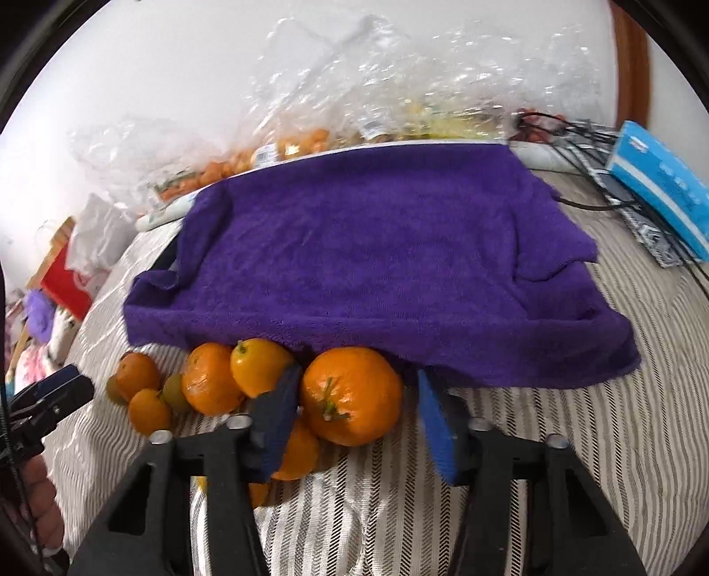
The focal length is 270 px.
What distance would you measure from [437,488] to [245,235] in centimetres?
25.8

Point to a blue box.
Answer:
[660,186]

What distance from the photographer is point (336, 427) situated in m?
0.096

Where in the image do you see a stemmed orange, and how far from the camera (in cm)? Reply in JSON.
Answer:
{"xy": [352, 395], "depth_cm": 9.7}

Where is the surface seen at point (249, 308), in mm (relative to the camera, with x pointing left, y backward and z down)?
(79, -183, 4)

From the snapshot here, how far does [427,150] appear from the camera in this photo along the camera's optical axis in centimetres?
22.7

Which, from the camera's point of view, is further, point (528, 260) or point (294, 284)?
point (294, 284)

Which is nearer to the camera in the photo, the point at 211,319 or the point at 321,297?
the point at 211,319

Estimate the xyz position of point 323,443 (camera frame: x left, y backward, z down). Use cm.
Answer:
(1.9, -12.1, 6.9)

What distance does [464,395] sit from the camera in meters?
0.121

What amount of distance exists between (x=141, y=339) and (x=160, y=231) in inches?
10.32

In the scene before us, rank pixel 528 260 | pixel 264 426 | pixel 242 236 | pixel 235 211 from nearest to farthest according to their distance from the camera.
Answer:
pixel 264 426, pixel 528 260, pixel 242 236, pixel 235 211

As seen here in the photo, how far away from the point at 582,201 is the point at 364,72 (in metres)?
0.311

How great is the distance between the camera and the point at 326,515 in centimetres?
9.7

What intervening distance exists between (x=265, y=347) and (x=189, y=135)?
42.9cm

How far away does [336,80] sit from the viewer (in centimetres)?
28.6

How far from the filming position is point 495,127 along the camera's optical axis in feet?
0.664

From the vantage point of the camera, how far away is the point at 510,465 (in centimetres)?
5.4

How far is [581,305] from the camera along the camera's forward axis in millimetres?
97
